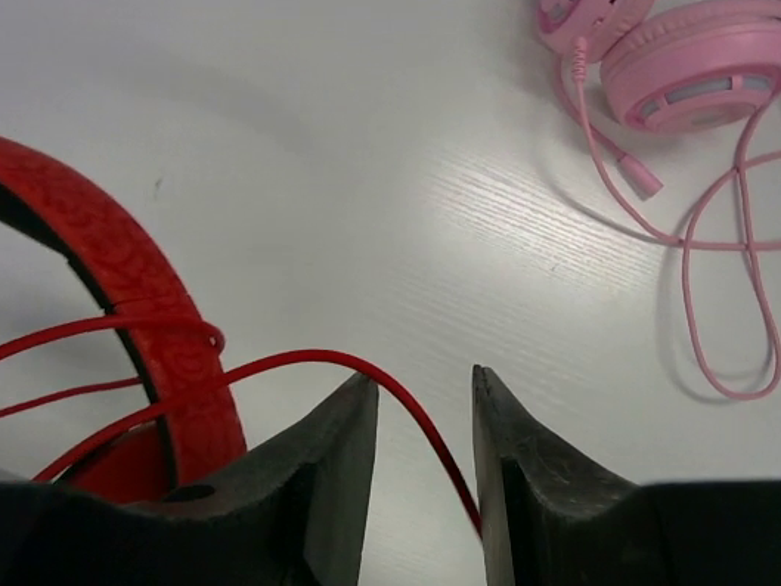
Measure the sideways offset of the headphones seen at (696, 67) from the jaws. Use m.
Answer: Right by 0.134 metres
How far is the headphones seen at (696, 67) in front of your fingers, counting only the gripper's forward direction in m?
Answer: 0.201 metres
